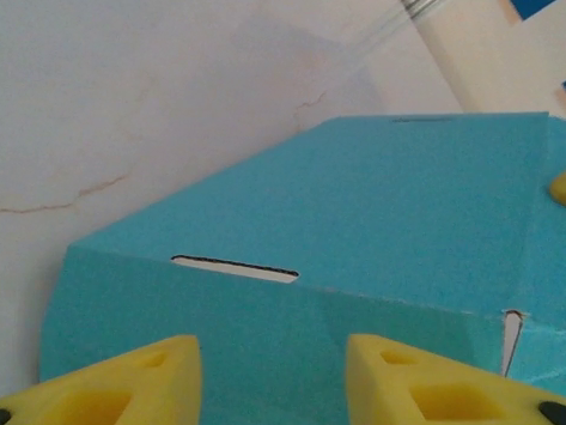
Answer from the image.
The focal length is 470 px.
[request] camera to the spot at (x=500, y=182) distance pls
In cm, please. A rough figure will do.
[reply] roughly 16 cm
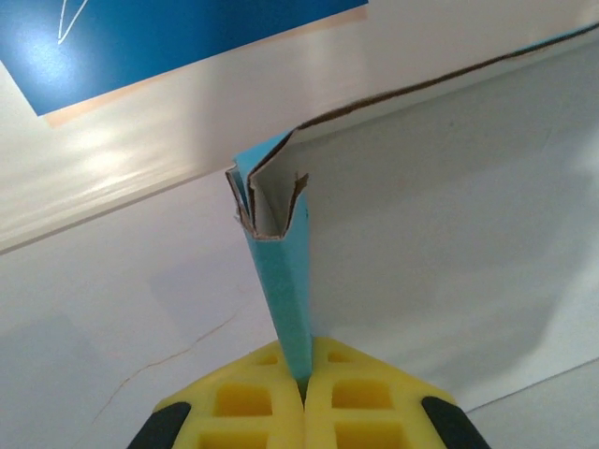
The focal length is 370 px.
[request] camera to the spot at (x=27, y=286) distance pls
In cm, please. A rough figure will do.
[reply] roughly 35 cm
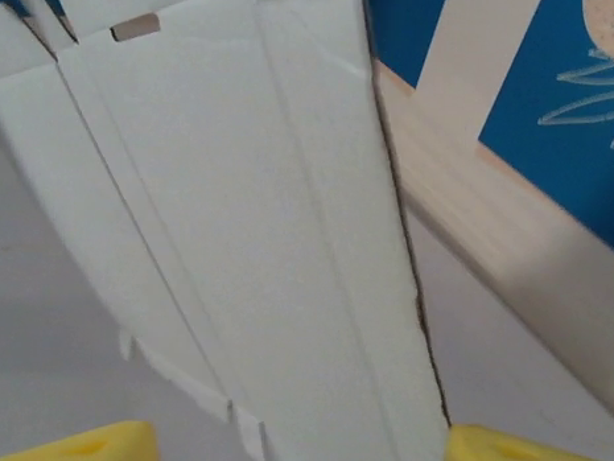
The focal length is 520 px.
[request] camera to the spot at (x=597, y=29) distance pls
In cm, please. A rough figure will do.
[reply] roughly 48 cm
